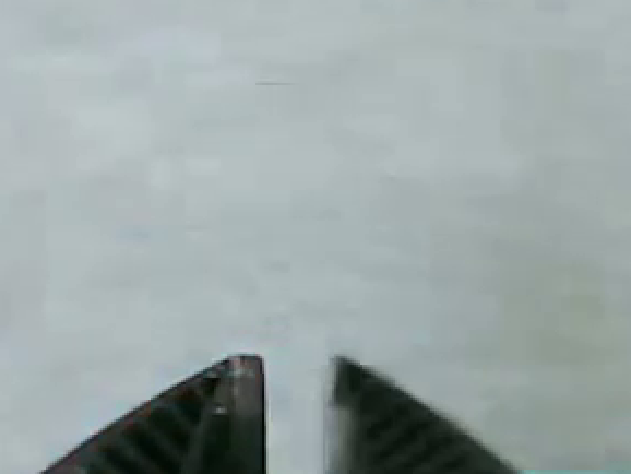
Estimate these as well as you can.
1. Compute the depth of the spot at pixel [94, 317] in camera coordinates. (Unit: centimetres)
That's 31 centimetres.
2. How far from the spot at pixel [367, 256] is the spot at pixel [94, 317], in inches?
That's roughly 4 inches.
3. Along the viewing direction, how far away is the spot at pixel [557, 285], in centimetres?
Around 34 centimetres.
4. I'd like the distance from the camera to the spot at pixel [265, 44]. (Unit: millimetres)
Roughly 337 millimetres.
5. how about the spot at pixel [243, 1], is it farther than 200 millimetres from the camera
yep
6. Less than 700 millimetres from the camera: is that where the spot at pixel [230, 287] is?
yep
